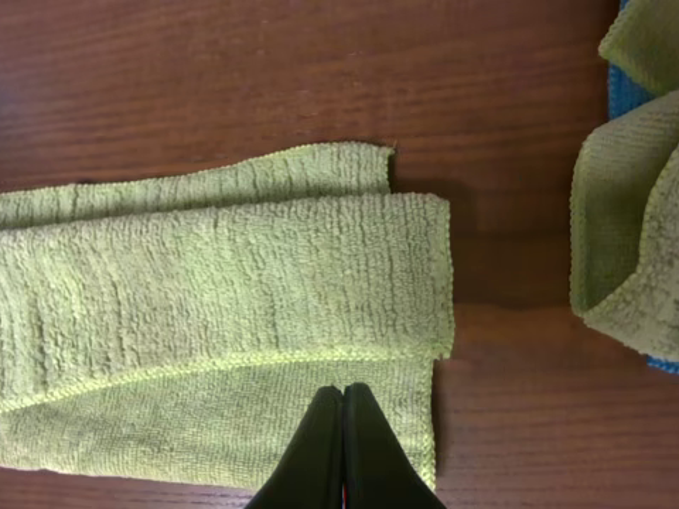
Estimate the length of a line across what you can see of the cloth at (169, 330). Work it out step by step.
Real size ≈ 12.5 cm
Edges: (166, 178), (173, 480)
Apparent size = √((173 − 166)² + (480 − 178)²) = 302 px
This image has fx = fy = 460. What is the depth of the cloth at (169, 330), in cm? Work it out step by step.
Distance from the camera = focal length × real size / apparent size = 460 × 12.5 / 302 = 19.0 cm
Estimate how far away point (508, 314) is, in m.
0.165
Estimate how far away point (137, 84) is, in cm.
21.5
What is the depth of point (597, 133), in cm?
15.0
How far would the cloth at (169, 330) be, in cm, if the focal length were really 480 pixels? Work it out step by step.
Distance from the camera = focal length × real size / apparent size = 480 × 12.5 / 302 = 19.9 cm
